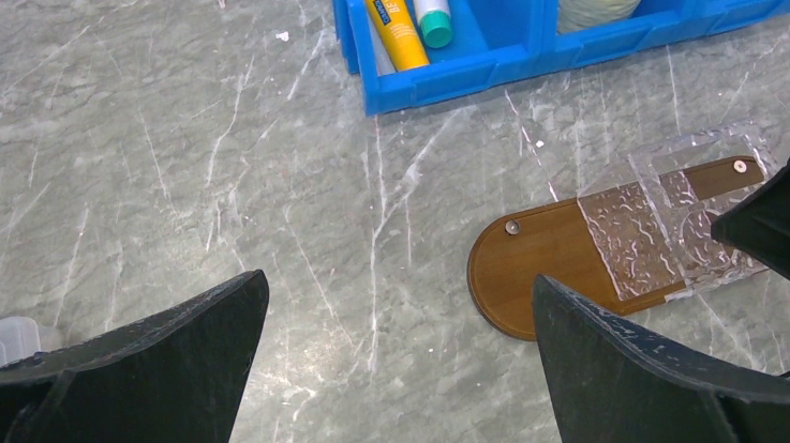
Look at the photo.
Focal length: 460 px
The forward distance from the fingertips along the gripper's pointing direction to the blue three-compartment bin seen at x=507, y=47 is 28.0 centimetres.
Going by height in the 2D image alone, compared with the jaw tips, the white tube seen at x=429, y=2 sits higher.
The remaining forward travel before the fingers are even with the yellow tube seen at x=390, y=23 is 32.6 centimetres.
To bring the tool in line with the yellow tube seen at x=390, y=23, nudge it left.
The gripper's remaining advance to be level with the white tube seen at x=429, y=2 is 34.6 centimetres.
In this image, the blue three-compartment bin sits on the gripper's right.
